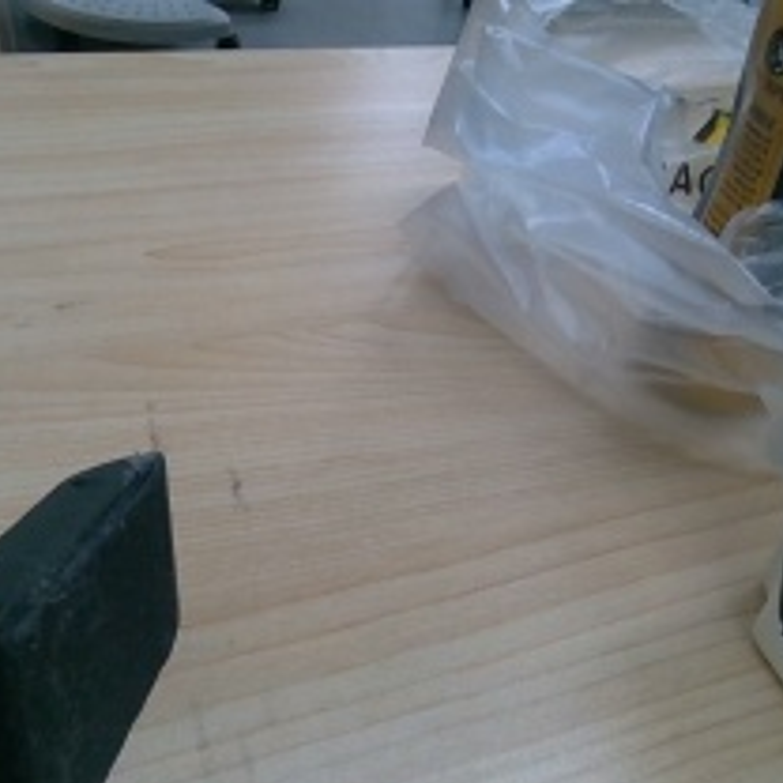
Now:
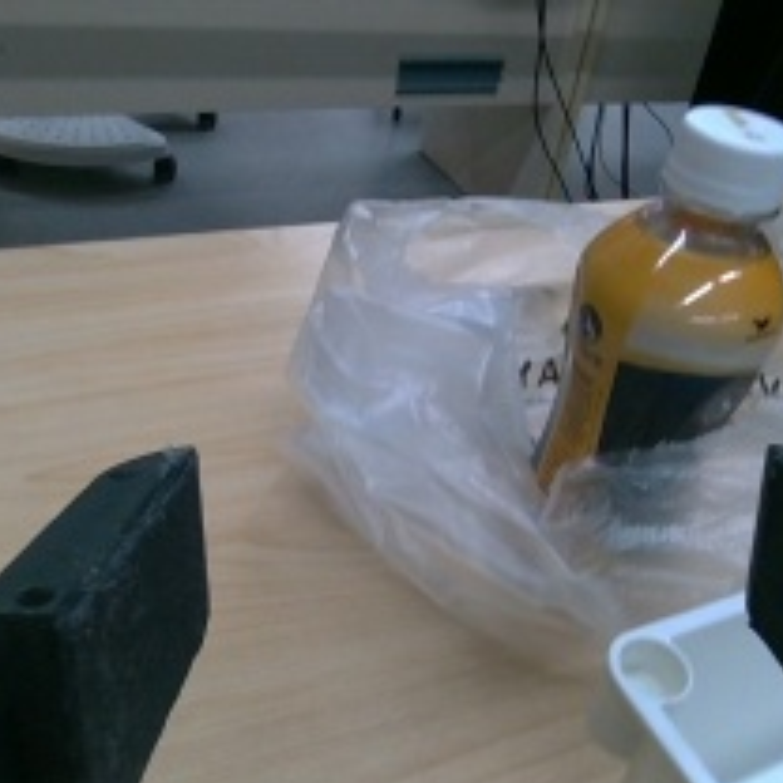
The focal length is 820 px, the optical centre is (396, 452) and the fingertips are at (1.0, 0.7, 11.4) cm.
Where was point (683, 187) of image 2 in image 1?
out of view
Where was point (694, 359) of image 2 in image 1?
out of view
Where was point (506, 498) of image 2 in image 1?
[685, 223]
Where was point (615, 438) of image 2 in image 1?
out of view
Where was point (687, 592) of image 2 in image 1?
out of view
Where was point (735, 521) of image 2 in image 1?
out of view
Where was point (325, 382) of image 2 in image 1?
[478, 130]
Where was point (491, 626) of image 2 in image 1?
[634, 407]
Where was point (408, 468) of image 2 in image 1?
[575, 202]
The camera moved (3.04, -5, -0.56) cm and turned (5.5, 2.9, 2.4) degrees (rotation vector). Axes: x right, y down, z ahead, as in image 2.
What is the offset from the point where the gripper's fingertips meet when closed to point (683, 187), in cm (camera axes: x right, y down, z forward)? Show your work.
Match in image 1: out of view, so can't triangulate
Estimated depth: about 20.4 cm
Right of the camera = (x - centre x) * depth / focal length = (683 - 396) * 20.4 / 820 = 7.1 cm
Down from the camera = (y - centre y) * depth / focal length = (187 - 452) * 20.4 / 820 = -6.6 cm
From the fingertips = (right, down, depth) - fingertips = (7.1, -6.6, 20.4) - (1.0, 0.7, 11.4) = (6.1, -7.3, 9.0) cm
Would closing now pinch that exact spot? no
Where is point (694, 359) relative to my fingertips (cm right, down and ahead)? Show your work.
Match in image 1: out of view, so can't triangulate
Estimated depth: about 21.4 cm
Right of the camera = (x - centre x) * depth / focal length = (694 - 396) * 21.4 / 820 = 7.8 cm
Down from the camera = (y - centre y) * depth / focal length = (359 - 452) * 21.4 / 820 = -2.4 cm
From the fingertips = (right, down, depth) - fingertips = (7.8, -2.4, 21.4) - (1.0, 0.7, 11.4) = (6.8, -3.1, 10.0) cm
Would closing now pinch that exact spot? no
